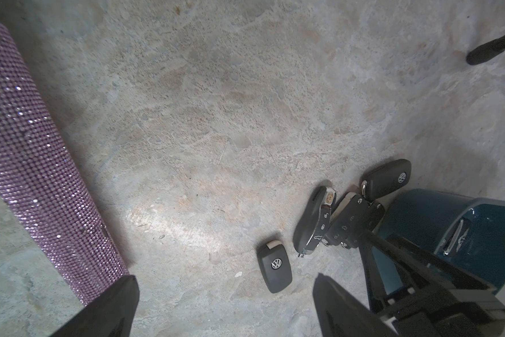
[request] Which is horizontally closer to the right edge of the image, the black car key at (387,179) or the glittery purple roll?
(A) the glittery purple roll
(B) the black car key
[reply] (B) the black car key
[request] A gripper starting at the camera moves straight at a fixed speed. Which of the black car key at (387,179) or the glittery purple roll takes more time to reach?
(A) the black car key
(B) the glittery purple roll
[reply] (A) the black car key
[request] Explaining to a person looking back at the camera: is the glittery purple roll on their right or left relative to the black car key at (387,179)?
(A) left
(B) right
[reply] (B) right
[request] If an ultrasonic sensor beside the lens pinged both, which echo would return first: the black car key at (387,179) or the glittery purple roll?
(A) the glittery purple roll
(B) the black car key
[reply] (A) the glittery purple roll
